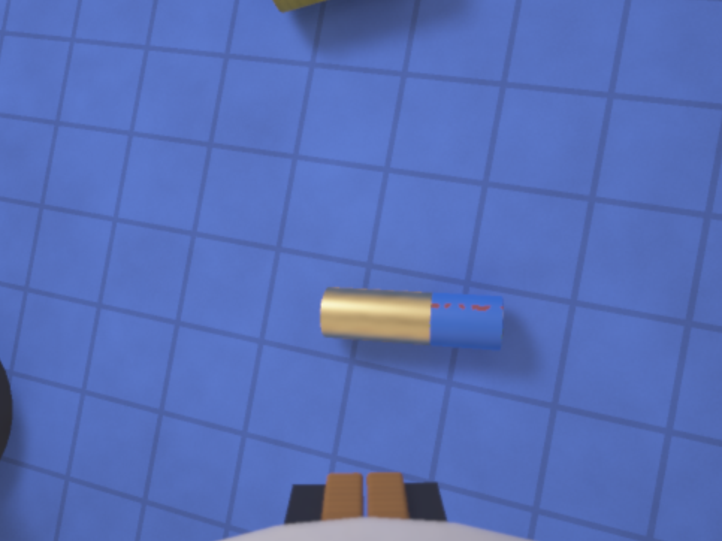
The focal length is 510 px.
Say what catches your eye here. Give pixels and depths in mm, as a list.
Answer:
- battery (413, 317): 193 mm

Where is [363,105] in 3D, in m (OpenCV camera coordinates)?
(0.001, -0.072, 0.221)

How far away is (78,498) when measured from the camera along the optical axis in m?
0.242

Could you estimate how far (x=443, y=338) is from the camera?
19.3cm

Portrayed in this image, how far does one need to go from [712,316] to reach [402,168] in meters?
0.132

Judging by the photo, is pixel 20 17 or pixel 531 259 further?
pixel 20 17

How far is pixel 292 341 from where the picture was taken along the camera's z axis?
0.224 metres

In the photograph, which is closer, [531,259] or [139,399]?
[531,259]

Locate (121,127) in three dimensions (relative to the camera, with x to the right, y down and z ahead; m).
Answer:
(-0.115, -0.069, 0.244)

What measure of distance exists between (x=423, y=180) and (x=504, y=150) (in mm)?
35

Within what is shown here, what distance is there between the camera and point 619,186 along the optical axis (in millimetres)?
199

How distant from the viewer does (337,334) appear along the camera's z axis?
0.663 ft

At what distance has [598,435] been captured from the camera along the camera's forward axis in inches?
7.81

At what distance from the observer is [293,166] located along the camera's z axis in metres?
0.226

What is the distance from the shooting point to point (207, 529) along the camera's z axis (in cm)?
22.9

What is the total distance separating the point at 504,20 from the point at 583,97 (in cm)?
4.6

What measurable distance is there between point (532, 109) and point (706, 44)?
68mm
